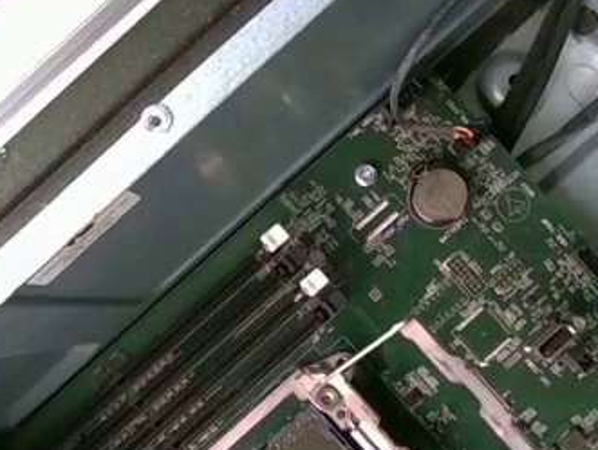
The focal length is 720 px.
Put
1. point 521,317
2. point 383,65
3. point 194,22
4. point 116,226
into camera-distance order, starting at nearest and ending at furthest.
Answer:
1. point 194,22
2. point 116,226
3. point 383,65
4. point 521,317

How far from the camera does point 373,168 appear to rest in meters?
0.26

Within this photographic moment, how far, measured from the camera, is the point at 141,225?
7.15 inches

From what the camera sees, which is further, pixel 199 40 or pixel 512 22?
pixel 512 22

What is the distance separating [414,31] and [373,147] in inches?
2.01

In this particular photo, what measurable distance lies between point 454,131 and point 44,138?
17.3 centimetres

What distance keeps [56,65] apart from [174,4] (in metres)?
0.20

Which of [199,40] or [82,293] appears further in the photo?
[82,293]

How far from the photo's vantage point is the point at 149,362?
0.859ft

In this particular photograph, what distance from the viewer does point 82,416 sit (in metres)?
0.26

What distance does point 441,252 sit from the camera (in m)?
0.26

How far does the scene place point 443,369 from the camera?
0.719 feet

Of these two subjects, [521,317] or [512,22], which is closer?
[521,317]

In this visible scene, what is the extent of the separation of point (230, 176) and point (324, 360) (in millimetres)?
85

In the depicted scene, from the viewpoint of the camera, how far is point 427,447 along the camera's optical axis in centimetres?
25.4

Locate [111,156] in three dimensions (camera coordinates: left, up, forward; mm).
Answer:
(30, 11, 119)

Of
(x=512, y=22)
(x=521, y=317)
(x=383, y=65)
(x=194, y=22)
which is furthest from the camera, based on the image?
(x=512, y=22)

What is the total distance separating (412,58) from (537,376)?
0.398 feet

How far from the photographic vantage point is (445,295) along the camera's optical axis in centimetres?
26.0

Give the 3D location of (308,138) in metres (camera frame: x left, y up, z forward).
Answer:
(-0.003, 0.029, 0.245)

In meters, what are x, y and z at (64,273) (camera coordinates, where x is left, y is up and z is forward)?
(0.054, -0.011, 0.167)

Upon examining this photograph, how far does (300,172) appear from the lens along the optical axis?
0.877 ft

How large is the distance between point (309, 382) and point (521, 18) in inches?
6.36
